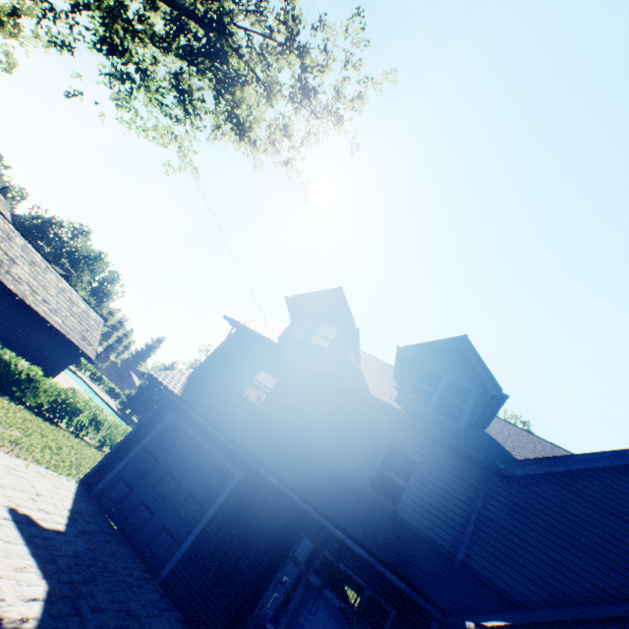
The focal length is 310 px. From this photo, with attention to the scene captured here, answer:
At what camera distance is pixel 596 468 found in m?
8.04

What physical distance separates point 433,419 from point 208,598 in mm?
7348

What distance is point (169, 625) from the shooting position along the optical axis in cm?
645

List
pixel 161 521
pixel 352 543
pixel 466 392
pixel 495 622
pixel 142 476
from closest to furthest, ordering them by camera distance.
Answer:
pixel 495 622 < pixel 352 543 < pixel 161 521 < pixel 142 476 < pixel 466 392

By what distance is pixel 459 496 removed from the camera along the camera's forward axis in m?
8.01

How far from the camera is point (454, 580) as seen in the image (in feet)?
21.7

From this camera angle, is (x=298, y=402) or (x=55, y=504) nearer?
(x=55, y=504)

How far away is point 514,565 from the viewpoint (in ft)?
23.1

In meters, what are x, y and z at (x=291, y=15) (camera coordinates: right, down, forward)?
(-0.86, -11.16, 11.73)

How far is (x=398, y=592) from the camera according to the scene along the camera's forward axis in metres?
6.98

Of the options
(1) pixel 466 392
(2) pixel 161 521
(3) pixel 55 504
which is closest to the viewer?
(3) pixel 55 504

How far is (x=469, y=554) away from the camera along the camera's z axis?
7.25 m

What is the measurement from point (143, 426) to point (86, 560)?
4532 millimetres

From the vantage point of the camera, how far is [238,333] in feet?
41.3

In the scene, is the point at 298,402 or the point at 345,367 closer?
the point at 298,402

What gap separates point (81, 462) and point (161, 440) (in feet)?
9.91

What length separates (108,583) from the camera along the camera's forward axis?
6.11 meters

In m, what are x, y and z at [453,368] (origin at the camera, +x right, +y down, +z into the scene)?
(4.70, 1.81, 10.62)

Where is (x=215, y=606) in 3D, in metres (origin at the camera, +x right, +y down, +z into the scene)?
(-2.26, 6.70, 7.21)

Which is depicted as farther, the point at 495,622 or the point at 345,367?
the point at 345,367

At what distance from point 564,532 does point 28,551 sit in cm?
1079

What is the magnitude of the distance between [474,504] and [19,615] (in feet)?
28.6

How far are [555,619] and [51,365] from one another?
23700 mm
